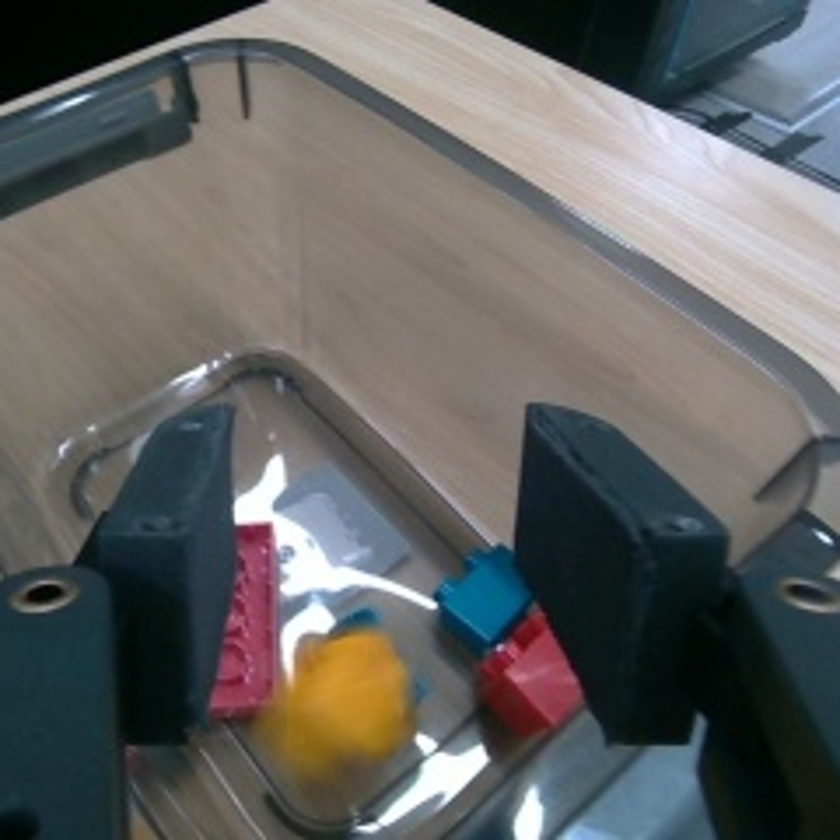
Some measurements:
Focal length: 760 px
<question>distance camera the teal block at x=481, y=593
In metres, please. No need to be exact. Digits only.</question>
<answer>0.25</answer>
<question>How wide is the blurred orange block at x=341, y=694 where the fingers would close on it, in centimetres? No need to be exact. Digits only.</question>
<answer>5</answer>
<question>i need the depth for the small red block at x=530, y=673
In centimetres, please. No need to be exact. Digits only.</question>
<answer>21</answer>
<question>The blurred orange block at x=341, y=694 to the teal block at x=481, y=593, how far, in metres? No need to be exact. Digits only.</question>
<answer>0.06</answer>
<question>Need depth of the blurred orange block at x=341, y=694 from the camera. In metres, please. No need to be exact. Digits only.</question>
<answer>0.23</answer>
